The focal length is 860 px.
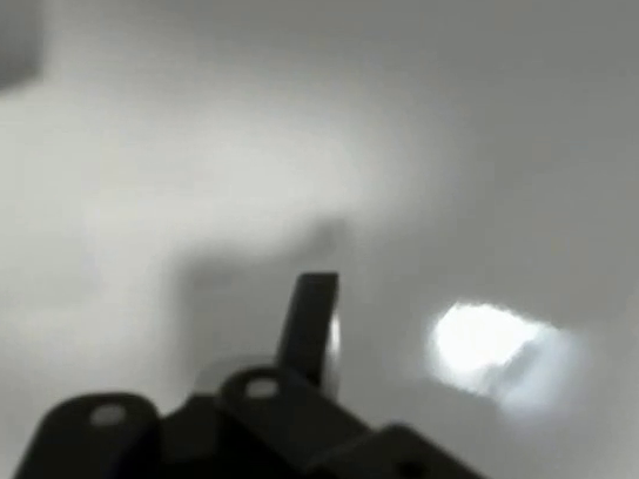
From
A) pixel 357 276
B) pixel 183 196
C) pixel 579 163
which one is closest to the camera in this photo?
pixel 183 196

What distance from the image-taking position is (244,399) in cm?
11.4

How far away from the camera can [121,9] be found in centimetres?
17.0

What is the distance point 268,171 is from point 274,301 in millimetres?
29

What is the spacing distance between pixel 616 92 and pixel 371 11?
0.087m

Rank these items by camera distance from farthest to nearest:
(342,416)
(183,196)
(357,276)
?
(357,276) > (183,196) > (342,416)

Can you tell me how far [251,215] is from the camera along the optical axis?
19.0 cm

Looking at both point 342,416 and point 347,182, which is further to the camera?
point 347,182

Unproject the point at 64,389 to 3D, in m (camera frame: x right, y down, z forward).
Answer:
(-0.049, 0.029, 0.176)

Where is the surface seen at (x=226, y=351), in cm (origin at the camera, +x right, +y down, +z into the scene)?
(-2.0, 2.4, 19.2)

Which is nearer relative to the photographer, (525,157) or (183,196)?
(183,196)

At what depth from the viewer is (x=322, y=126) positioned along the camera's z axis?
7.69 inches

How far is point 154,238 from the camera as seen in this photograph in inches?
7.09

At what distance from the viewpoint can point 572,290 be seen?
24.4 cm

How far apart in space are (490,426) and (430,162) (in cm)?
7.7

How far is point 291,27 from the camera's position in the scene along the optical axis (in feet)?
0.617

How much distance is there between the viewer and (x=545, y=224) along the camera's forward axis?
0.235m

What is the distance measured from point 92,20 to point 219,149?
0.035m

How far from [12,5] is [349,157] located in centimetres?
7.7

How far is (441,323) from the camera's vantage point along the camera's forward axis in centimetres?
22.1

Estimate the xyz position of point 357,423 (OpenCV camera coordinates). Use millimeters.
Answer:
(5, 22, 106)

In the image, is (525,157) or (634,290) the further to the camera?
(634,290)

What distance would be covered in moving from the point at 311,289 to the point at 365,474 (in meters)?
0.059
